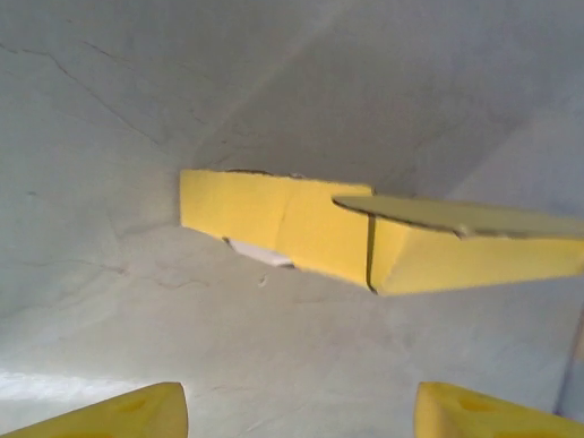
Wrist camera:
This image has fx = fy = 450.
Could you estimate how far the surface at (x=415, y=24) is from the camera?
33.7 cm.
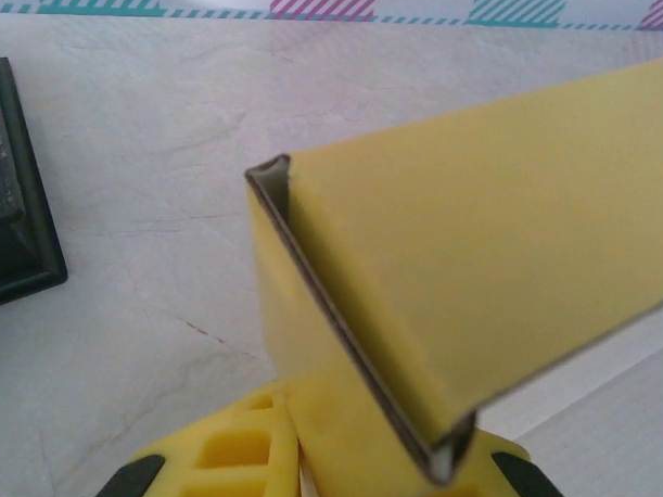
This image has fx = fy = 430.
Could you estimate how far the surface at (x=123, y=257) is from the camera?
18.3 cm.
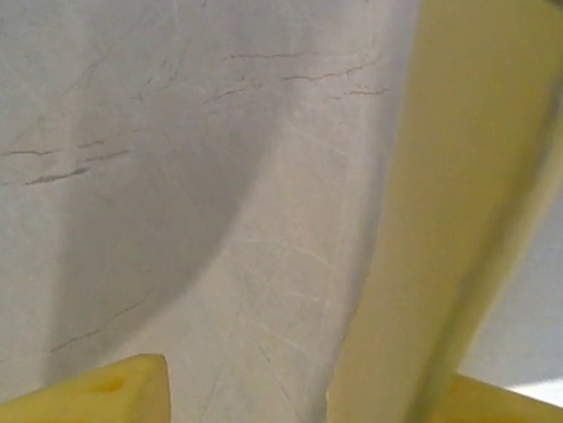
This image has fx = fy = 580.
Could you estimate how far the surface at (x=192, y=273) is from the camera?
10.9 cm.
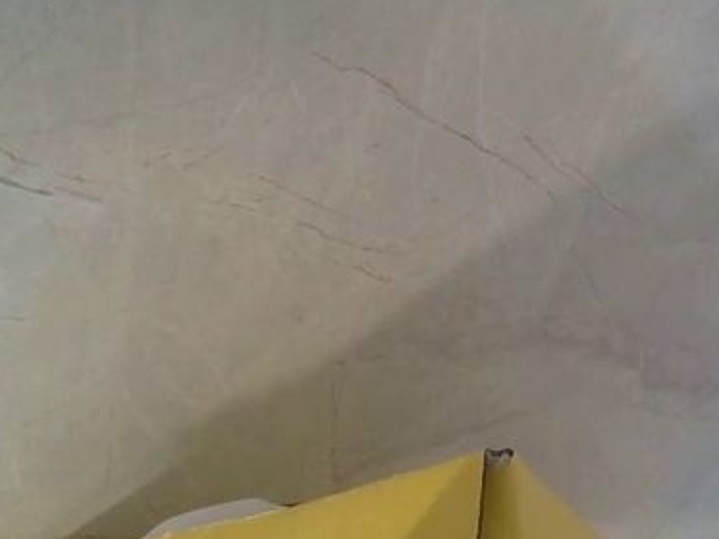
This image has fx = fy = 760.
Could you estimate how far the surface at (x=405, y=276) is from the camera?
17.7 cm.
